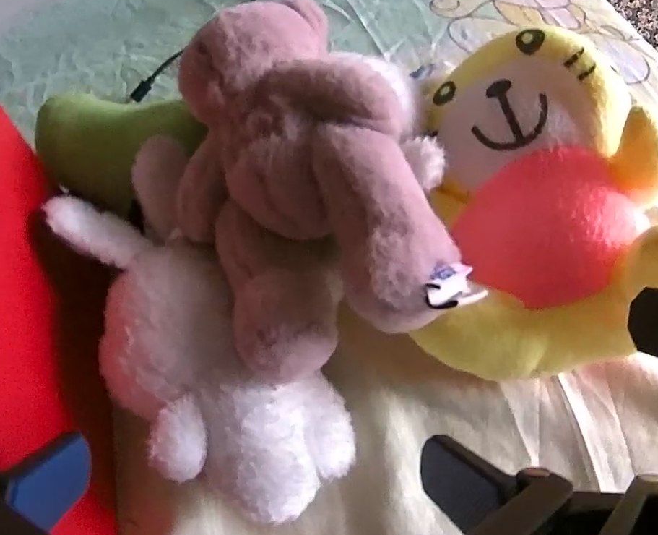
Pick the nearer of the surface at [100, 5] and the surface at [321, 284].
Looks like the surface at [321, 284].
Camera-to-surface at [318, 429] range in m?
Around 0.206m.
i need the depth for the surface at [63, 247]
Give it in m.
Around 0.239m.
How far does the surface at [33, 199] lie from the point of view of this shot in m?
0.220m, roughly.
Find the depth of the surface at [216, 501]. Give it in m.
I'd estimate 0.220m.
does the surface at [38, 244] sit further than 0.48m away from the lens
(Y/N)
N
